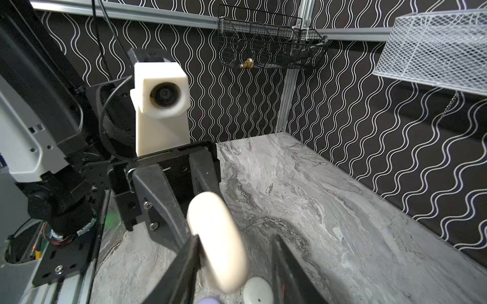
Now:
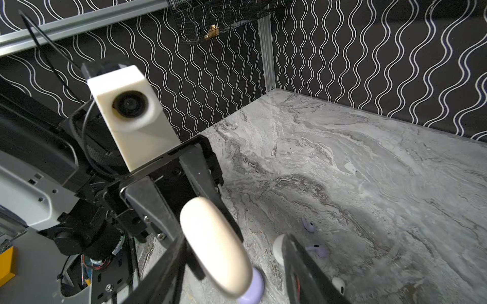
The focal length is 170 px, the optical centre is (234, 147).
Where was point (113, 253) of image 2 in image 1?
[78, 233]
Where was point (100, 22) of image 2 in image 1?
[155, 18]
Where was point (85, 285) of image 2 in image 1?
[32, 257]
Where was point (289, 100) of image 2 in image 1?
[294, 147]
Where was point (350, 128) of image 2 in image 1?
[345, 194]
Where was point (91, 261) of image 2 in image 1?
[52, 232]
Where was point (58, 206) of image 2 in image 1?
[46, 162]
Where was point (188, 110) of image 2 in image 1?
[200, 121]
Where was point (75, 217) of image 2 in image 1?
[59, 180]
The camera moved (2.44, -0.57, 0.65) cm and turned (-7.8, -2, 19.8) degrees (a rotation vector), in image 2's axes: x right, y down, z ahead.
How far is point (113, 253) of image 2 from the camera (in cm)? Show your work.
Match in image 1: (78, 233)
Lens distortion: small, but non-square pixels can throw off triangulation
Depth by eye ≈ 35.3 cm
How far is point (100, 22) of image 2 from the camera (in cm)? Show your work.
Match in image 1: (155, 18)
Lens distortion: small, but non-square pixels can throw off triangulation
Depth by eye ≈ 43.2 cm
